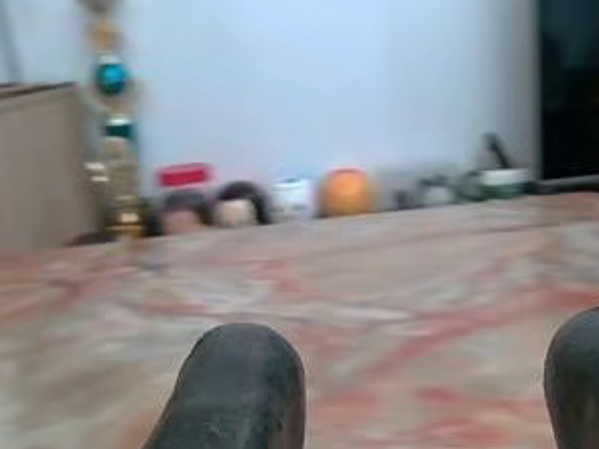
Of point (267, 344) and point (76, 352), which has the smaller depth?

Point (267, 344).

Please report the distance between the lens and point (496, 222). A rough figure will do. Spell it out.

Eighty-eight centimetres.

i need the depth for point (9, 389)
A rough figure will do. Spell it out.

Fifty-nine centimetres.

